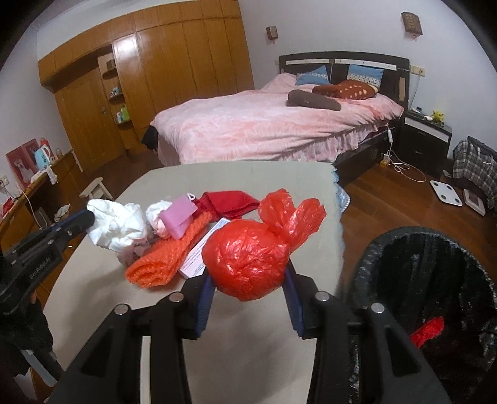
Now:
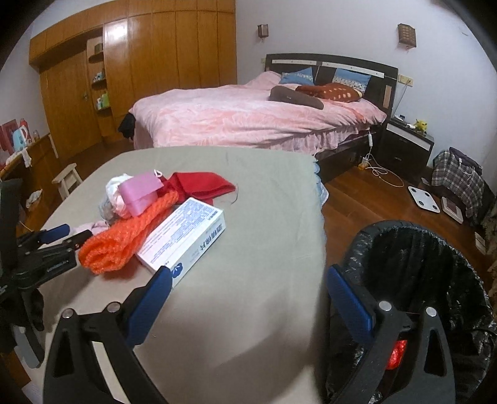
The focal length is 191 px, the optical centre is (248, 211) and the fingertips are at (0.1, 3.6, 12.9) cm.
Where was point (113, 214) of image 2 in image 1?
[154, 235]
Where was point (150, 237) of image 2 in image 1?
[189, 255]
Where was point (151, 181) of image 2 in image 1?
[187, 206]
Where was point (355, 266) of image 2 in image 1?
[364, 274]
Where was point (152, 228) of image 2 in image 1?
[191, 247]
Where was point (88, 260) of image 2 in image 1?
[136, 277]
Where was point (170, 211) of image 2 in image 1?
[205, 230]
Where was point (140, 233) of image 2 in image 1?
[182, 253]
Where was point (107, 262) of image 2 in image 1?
[154, 279]
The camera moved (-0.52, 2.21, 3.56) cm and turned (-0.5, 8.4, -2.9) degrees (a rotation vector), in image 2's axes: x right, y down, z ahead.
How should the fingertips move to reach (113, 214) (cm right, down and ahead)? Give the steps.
In image 1: (154, 235)
Lens distortion: too large to triangulate
Depth by eye ≈ 21.8 cm
Right of the camera ≈ -18.8 cm
Down from the camera ≈ 0.4 cm
Offset = (right, down, depth) − fingertips = (-18.8, 0.4, 21.8) − (0.1, 3.6, 12.9) = (-18.9, -3.2, 8.9) cm
If I closed now, would that point be between the fingertips? no
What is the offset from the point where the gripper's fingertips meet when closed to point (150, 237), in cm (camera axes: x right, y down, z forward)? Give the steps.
In image 1: (189, 255)
Lens distortion: noticeable, but triangulation still works here
Corrected for the turn = (189, 255) rotated by (0.5, -8.4, 2.9) degrees = (154, 252)
Parallax in y = 252 − 237 = 15 px
Pixels from centre = 252 − 211 = 41 px
Depth = (focal length × move down − pixels from centre × move ahead) ÷ parallax = (191 × 2.21 − 41 × 3.56) ÷ 15 = (422.11 − 145.96) ÷ 15 = 276.15 ÷ 15 = 18.4 cm
Right of the camera ≈ -10.5 cm
Down from the camera ≈ 2.8 cm
Offset = (right, down, depth) − fingertips = (-10.5, 2.8, 18.4) − (0.1, 3.6, 12.9) = (-10.6, -0.8, 5.5) cm
If I closed now, would that point be between the fingertips? no
